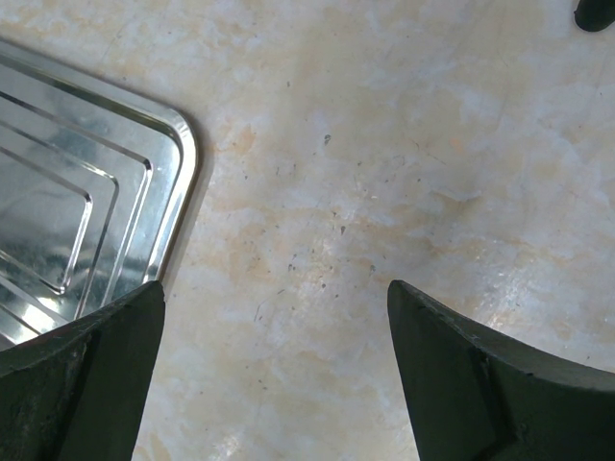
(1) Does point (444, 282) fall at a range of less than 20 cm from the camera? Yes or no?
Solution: No
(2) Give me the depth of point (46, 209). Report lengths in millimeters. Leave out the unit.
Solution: 331
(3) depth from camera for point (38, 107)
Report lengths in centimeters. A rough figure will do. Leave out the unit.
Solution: 33
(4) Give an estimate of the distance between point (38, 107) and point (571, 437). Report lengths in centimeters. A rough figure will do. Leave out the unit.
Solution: 40
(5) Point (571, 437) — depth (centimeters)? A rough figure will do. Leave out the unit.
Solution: 6
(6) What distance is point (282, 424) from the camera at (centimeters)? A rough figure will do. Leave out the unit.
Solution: 27
